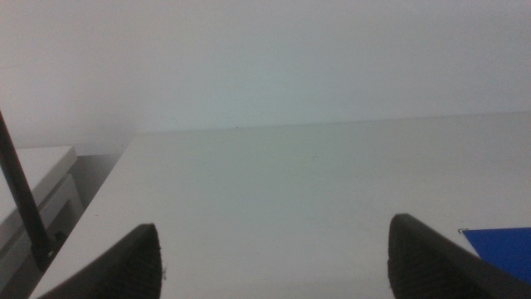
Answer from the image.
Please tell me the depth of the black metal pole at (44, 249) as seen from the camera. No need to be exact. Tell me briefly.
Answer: It's roughly 0.44 m from the lens.
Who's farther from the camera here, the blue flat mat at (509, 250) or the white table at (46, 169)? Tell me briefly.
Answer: That's the white table.
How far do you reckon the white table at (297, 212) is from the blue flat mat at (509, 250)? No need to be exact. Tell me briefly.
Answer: My estimate is 0.21 m.
